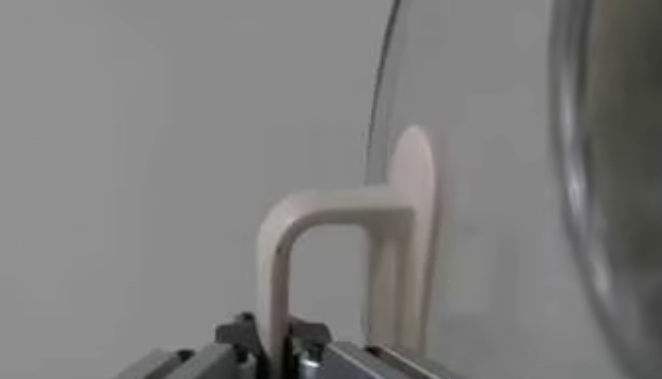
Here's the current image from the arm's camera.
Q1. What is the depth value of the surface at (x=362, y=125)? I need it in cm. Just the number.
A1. 51.6

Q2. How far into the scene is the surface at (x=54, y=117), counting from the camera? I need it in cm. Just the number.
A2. 49.2

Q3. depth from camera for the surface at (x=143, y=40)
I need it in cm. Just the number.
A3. 48.6

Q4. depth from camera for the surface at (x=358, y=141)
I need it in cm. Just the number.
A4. 51.8

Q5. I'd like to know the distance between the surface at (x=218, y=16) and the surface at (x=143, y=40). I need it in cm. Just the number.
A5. 6.1

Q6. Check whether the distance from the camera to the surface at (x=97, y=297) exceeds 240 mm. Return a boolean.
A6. True

